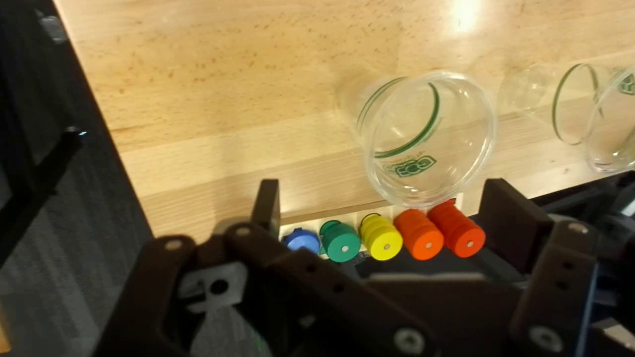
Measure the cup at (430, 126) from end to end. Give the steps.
Actual size ≈ 9.2 cm
Edges: (363, 154), (490, 103)
Apparent size = √((490 − 363)² + (154 − 103)²) = 137 px
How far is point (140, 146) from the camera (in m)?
0.296
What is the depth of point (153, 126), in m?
0.292
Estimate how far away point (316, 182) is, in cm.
35.9
